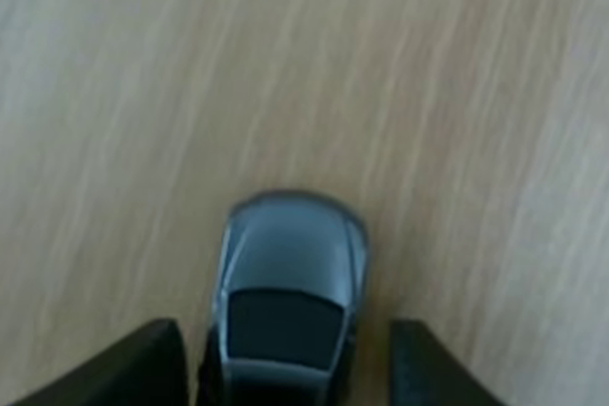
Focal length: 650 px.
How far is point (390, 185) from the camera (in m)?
0.131
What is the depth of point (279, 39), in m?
0.131
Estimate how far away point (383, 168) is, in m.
0.131
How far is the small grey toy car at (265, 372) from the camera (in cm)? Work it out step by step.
Real span ≈ 2.5 cm
Edges: (202, 361), (344, 386)
Span in pixels = sqrt((344 - 202)^2 + (386 - 361)^2) = 144 px
Distance = focal length * real span / span in pixels = 650 * 2.5 / 144 = 11.3 cm
